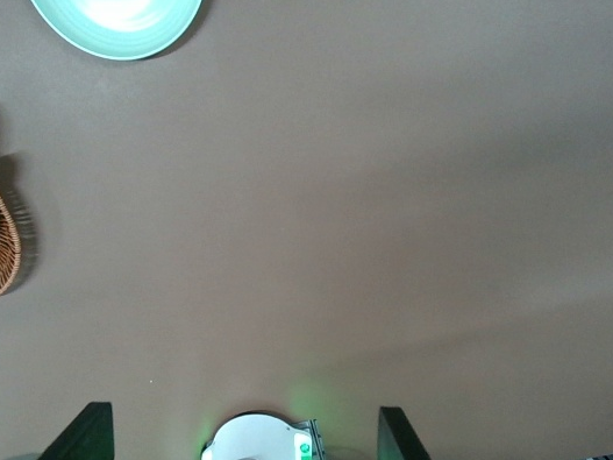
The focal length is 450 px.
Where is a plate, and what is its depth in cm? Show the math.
Pixel: (116, 18)
Opposite edges: (44, 18), (192, 18)
Apparent size = 192 − 44 = 148 px
Actual size ≈ 15.8 cm
Depth = focal length × actual size / apparent size = 450 × 15.8 / 148 = 48.0 cm
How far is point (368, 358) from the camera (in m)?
0.697
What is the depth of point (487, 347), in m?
0.694
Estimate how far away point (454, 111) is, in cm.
55.1
